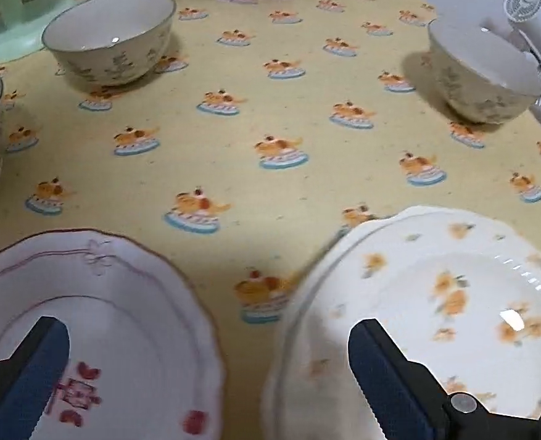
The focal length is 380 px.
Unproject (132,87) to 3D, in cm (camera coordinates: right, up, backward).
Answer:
(-12.7, 12.7, -32.9)

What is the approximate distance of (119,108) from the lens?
1.015 ft

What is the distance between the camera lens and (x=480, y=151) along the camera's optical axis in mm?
307

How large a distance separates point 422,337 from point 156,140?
23.5 cm

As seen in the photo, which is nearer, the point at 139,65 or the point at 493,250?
the point at 493,250

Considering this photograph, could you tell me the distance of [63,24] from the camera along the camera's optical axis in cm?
29.0

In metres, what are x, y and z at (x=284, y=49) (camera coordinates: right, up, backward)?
(0.020, 0.179, -0.374)

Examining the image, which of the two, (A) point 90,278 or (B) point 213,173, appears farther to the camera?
(B) point 213,173

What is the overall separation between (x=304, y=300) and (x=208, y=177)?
128mm

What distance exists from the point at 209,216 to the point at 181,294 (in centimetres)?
7.6

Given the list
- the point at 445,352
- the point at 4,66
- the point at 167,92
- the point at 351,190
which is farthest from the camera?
the point at 4,66

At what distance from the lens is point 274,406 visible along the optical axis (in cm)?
15.1

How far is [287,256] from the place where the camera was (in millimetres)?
236

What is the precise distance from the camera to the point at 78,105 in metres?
0.31

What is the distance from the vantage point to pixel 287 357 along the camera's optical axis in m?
0.16

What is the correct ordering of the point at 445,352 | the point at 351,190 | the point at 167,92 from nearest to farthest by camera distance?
the point at 445,352 < the point at 351,190 < the point at 167,92

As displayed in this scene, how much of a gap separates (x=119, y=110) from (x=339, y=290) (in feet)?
0.81

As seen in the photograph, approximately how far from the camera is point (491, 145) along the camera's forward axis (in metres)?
0.31

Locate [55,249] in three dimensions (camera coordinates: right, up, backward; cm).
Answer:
(-12.3, -1.7, -19.3)

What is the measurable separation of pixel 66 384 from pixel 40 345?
116 millimetres

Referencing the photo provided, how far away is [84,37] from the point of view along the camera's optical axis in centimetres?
30.8

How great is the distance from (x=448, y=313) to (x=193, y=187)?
0.613 feet
